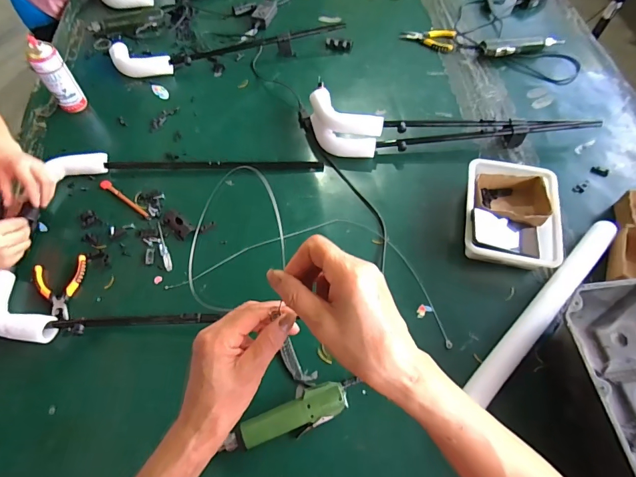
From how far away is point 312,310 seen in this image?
0.889 ft

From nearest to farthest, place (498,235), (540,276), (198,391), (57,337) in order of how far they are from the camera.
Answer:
(198,391), (57,337), (540,276), (498,235)

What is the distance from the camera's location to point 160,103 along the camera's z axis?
3.347 ft

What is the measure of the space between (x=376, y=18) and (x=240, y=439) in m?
1.251

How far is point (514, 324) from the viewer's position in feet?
2.355

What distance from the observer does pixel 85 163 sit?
34.68 inches

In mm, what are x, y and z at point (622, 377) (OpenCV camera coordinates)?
(542, 247, 682)

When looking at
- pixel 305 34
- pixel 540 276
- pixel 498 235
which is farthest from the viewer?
pixel 305 34

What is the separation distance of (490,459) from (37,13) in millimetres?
1744

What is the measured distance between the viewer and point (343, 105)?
106.6 cm

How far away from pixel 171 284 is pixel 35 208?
331 millimetres

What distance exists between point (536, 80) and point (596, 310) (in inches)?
28.02

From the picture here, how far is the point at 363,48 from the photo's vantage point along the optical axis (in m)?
1.150

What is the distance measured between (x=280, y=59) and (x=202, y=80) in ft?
0.784

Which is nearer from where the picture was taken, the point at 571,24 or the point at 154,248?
the point at 154,248

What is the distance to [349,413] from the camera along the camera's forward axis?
64.4 cm

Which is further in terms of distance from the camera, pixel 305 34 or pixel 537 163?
pixel 305 34

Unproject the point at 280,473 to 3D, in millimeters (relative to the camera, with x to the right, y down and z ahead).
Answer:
(-61, 377, 603)

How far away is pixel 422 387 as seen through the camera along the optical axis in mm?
252

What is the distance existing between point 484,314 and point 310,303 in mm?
581

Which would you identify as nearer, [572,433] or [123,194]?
[572,433]

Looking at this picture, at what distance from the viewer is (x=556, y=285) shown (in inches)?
29.22

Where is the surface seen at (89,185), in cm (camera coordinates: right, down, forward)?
(-54.2, -12.5, 88.3)
